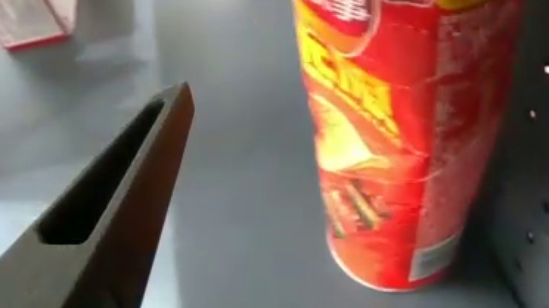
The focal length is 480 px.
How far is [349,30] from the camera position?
4.70 inches

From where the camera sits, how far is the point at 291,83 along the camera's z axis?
33.9cm

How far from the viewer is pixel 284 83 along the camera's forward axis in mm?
340

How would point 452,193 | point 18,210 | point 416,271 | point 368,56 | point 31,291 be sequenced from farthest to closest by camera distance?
1. point 18,210
2. point 416,271
3. point 452,193
4. point 368,56
5. point 31,291

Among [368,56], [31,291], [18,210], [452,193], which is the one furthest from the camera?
[18,210]

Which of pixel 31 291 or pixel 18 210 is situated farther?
pixel 18 210

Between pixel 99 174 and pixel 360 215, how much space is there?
116 millimetres

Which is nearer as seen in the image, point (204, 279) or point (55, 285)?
point (55, 285)

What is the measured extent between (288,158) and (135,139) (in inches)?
7.94

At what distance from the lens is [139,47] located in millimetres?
384

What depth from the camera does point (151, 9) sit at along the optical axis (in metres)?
0.412

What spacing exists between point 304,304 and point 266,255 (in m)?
0.035

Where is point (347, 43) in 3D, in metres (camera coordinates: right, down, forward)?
(0.019, -0.029, 0.124)

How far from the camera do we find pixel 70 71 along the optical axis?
14.87 inches

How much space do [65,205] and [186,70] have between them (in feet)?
0.925

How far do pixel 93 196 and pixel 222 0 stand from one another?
342mm

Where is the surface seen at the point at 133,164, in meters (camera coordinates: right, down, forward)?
(-0.026, 0.002, 0.097)

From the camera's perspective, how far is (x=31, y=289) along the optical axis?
7.5cm

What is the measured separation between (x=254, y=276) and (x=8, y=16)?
0.269 meters

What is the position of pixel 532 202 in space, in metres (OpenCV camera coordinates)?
(0.105, 0.020, 0.186)

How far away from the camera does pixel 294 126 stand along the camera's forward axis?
317mm

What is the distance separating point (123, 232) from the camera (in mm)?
89
